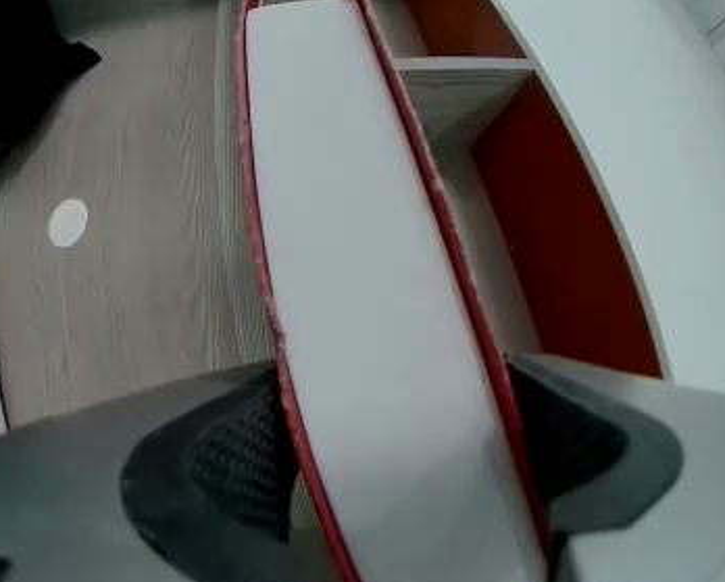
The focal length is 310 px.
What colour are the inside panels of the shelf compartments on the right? They are a reddish-brown or rust colour.
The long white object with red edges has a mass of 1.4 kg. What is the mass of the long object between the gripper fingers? Its mass is 1.4 kg.
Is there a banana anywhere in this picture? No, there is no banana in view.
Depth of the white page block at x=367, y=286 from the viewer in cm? 10.3 cm.
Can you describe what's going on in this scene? Two dark gripper fingers sit on either side of a long white object with red edges, which might be a thick book seen from its page side. Behind it are a grey wood-grain surface with a pale round spot and a white unit with open compartments on the right.
